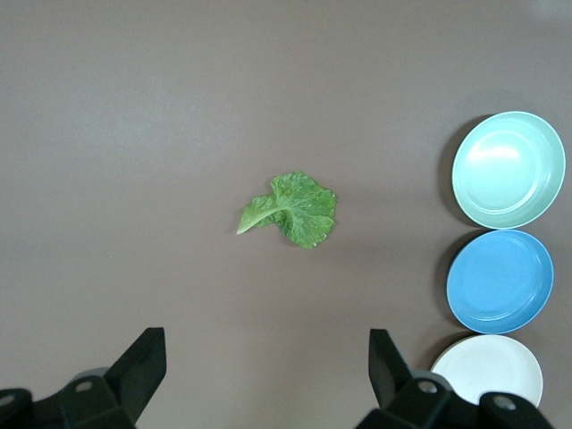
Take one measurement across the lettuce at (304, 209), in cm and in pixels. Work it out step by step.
Physical span ≈ 14.1 cm
Opposite edges: (252, 199), (333, 216)
Span in pixels = √((333 − 252)² + (216 − 199)²) = 83 px
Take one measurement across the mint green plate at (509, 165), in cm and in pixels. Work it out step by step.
Physical span ≈ 19.7 cm
Opposite edges: (508, 112), (508, 228)
Span in pixels = 228 − 112 = 116 px
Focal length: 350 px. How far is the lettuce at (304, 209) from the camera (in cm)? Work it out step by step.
Distance = focal length × physical span / span in pixels = 350 × 14.1 / 83 = 59.5 cm
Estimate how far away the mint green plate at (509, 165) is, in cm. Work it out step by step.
Distance = focal length × physical span / span in pixels = 350 × 19.7 / 116 = 59.4 cm
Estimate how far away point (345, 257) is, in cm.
61.7
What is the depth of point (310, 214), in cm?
58.2
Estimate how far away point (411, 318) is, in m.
0.644
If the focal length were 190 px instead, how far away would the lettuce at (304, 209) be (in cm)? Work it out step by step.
Distance = focal length × physical span / span in pixels = 190 × 14.1 / 83 = 32.3 cm
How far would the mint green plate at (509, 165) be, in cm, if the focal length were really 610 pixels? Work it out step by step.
Distance = focal length × physical span / span in pixels = 610 × 19.7 / 116 = 103.6 cm
